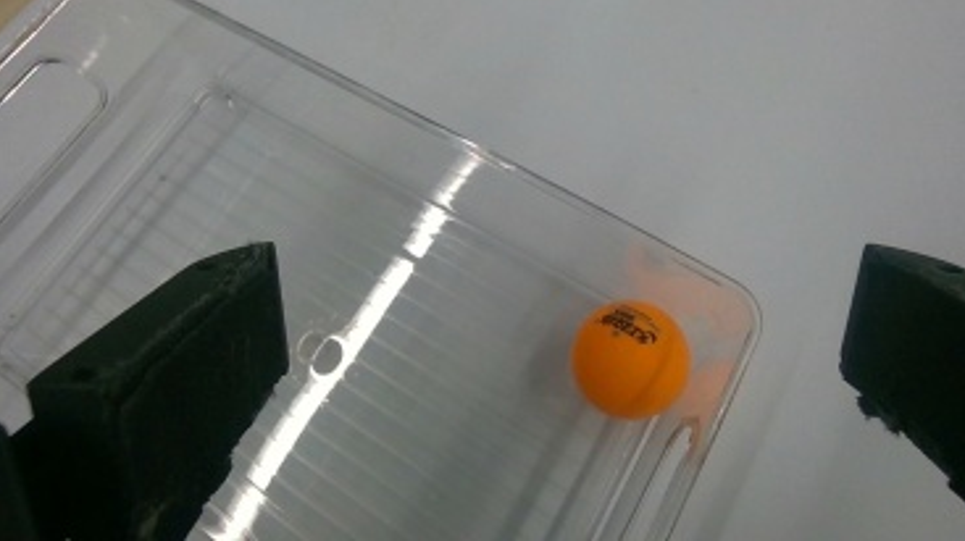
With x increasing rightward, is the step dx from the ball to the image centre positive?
no

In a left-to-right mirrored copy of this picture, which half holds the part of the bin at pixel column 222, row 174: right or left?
right

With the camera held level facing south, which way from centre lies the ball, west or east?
west

